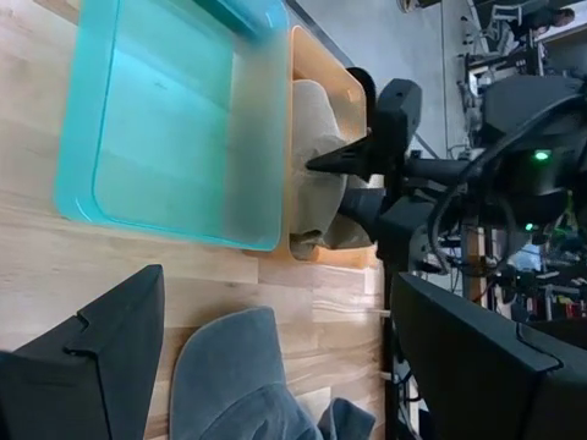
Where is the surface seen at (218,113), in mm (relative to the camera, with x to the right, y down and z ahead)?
(-79, -112, 409)

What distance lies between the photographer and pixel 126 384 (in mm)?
71

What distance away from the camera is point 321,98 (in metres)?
0.481

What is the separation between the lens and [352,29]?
2.934 metres

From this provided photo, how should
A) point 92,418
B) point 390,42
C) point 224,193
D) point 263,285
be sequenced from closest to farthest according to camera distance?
point 92,418 → point 224,193 → point 263,285 → point 390,42

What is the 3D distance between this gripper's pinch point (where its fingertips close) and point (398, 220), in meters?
0.234

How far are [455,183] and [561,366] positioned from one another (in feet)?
0.930

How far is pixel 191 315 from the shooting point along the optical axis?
0.358 metres

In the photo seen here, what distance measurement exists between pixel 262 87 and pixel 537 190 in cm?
26.3

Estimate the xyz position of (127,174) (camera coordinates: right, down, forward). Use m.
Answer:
(-0.135, -0.037, 0.313)

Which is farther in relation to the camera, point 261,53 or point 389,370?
point 389,370

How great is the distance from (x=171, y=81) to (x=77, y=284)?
199 mm

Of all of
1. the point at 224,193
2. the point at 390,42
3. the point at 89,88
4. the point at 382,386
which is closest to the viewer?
the point at 89,88

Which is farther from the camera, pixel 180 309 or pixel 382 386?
pixel 382 386

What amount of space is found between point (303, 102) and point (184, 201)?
19.2 centimetres

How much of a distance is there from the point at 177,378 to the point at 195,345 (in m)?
0.031

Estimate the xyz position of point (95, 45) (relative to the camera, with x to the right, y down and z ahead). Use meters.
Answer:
(-0.135, -0.119, 0.260)

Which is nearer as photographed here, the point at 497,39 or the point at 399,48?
the point at 399,48

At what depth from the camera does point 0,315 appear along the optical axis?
0.230m

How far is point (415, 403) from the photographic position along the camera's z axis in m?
0.746

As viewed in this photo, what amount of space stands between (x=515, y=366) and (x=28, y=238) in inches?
10.88

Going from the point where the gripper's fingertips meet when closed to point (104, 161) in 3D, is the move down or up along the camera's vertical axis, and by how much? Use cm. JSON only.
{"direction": "up", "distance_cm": 6.5}

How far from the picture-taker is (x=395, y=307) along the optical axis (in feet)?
0.361

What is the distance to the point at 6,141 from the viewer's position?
240 millimetres

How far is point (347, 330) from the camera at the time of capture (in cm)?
61.9

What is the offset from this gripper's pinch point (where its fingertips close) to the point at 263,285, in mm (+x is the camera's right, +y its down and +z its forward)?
(-37, 55, 342)

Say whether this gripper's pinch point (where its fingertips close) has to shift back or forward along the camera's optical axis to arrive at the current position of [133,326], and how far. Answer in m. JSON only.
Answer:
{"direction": "back", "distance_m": 0.037}
